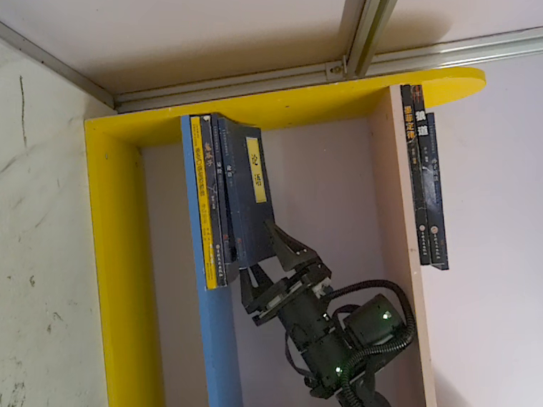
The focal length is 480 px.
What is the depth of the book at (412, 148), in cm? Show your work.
Real size ≈ 20.7 cm
Edges: (406, 85), (425, 264)
Apparent size = √((425 - 406)² + (264 - 85)²) = 180 px
Depth = focal length × real size / apparent size = 480 × 20.7 / 180 = 55.2 cm
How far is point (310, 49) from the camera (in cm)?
71.0
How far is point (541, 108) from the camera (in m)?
0.753
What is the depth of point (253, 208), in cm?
70.9
